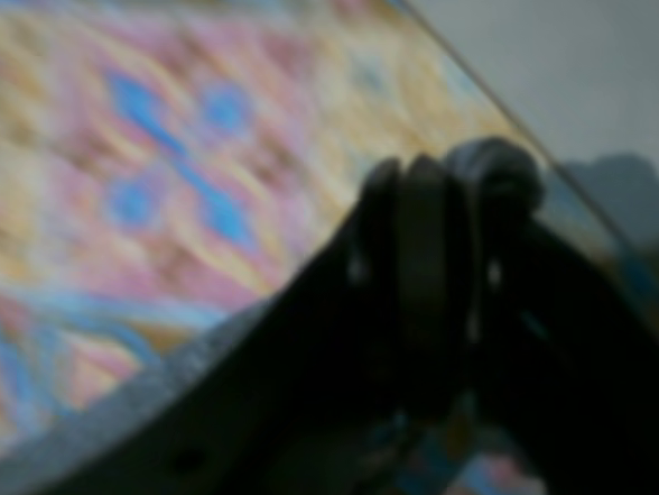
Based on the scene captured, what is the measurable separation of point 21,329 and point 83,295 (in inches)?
0.92

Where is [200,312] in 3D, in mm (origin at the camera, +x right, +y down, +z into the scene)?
(-37, 20, 197)

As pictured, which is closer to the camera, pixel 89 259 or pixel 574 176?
pixel 574 176

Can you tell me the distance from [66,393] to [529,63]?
0.173 meters

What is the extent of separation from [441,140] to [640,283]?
70mm

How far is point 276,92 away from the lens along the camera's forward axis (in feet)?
0.653

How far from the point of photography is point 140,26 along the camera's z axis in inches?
8.60

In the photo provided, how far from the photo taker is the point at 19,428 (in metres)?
0.211

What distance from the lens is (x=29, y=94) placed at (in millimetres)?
229

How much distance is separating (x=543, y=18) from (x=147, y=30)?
129mm

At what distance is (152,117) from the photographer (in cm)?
21.2

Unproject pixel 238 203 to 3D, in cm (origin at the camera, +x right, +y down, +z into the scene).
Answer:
(-2.7, -1.3, 19.8)

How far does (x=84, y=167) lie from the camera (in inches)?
8.57

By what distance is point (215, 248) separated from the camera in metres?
0.198

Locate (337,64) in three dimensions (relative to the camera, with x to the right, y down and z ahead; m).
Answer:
(0.004, -0.057, 0.193)

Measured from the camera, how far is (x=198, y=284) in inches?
7.83

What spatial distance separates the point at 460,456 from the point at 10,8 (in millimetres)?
212

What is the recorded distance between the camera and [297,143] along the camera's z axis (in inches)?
7.65

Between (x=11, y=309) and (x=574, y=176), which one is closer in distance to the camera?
(x=574, y=176)

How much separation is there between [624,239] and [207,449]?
13.5cm
